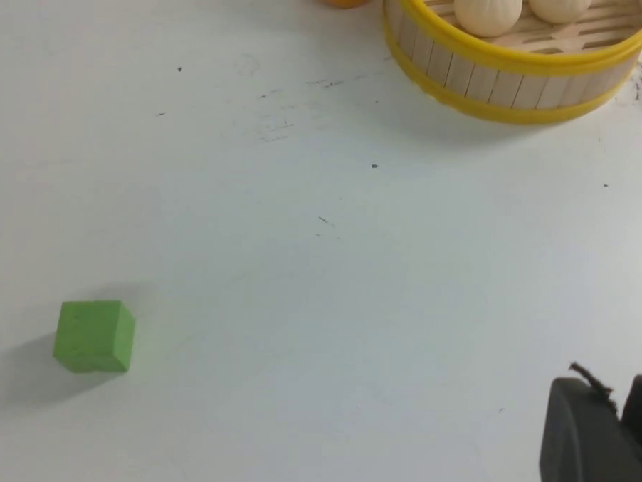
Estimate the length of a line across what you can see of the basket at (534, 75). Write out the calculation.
True size ~ 18.5 cm
Edges: (396, 61), (635, 61)
Size in pixels = 635 - 396 = 239 px
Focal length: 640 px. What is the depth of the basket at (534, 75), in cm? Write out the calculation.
Depth = focal length * true size / size in pixels = 640 * 18.5 / 239 = 49.5 cm
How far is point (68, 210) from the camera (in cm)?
46.1
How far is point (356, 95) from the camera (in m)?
0.522
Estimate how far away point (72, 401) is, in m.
0.399
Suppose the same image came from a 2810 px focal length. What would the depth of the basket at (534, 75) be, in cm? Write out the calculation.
Depth = focal length * true size / size in pixels = 2810 * 18.5 / 239 = 217.5 cm
